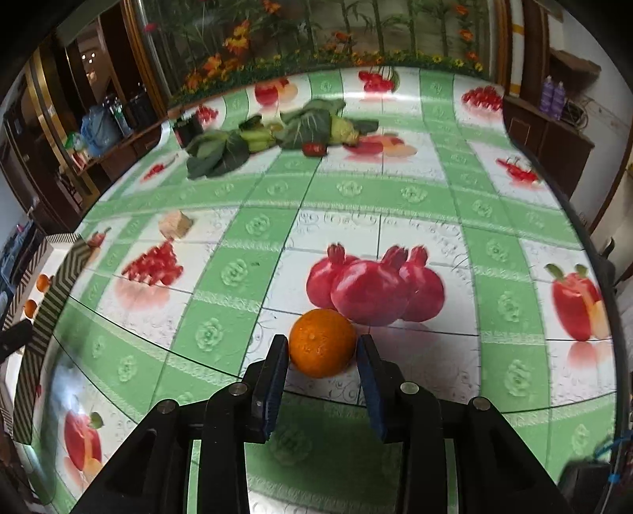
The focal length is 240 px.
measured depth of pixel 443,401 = 7.2 cm
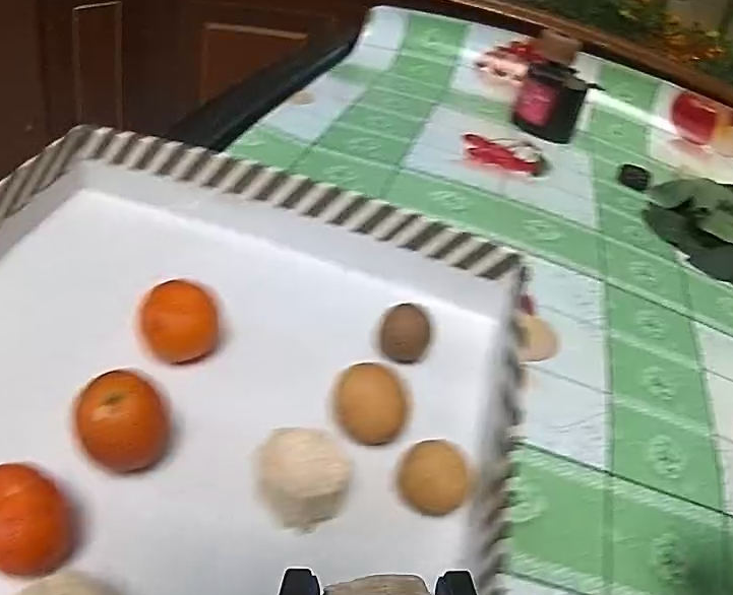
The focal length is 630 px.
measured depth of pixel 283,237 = 29.0 cm
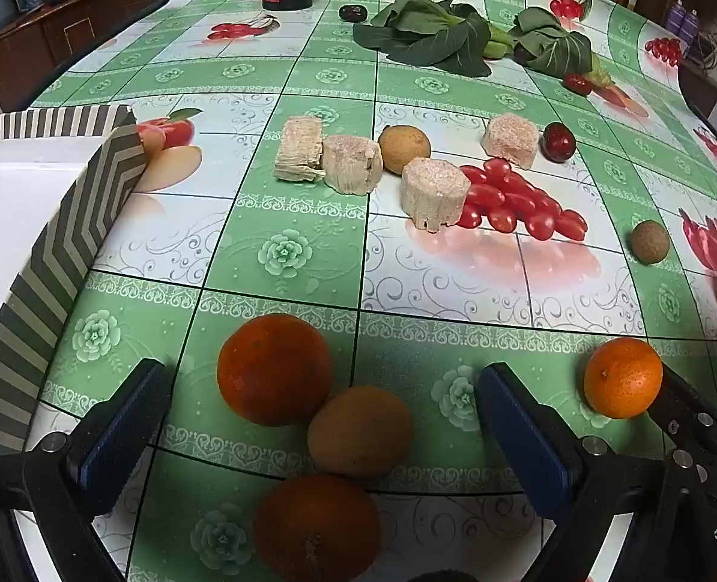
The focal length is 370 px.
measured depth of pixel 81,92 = 21.0 cm
